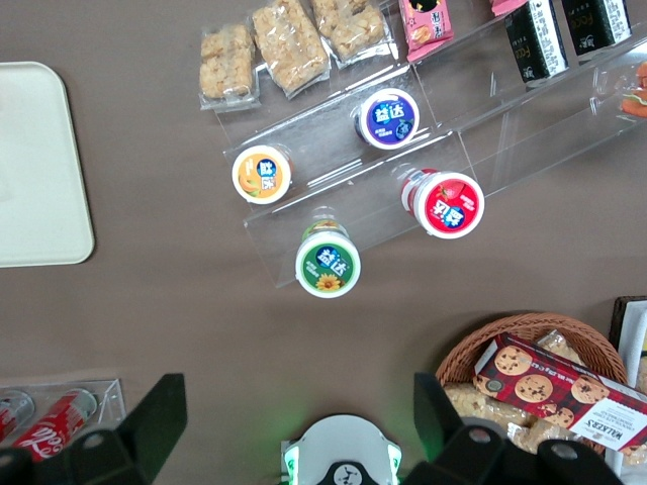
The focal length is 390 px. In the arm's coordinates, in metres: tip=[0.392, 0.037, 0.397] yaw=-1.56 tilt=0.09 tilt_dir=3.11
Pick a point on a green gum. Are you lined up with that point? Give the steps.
Green gum: at (328, 266)
Spot straight below the gripper: (317, 261)
Offset right in the image ~ 0.009 m
Offset up in the image ~ -0.005 m
Image right, in the arm's axes = (cos(yaw), sin(yaw)) = (cos(-1.56), sin(-1.56)) = (0.011, -1.000)
Image up, in the arm's axes = (-sin(yaw), cos(yaw)) = (1.000, 0.011)
Move = offset right * image right + offset up * image up = 0.009 * (0.011, -1.000) + (-0.005) * (1.000, 0.011) = (-0.005, -0.009) m
New position = tip + move = (0.392, 0.037) + (-0.005, -0.009) = (0.387, 0.028) m
Distance to move = sqrt((-0.005)**2 + (-0.009)**2) = 0.010 m
Lined up (within 0.02 m)? 0.010 < 0.02, so yes
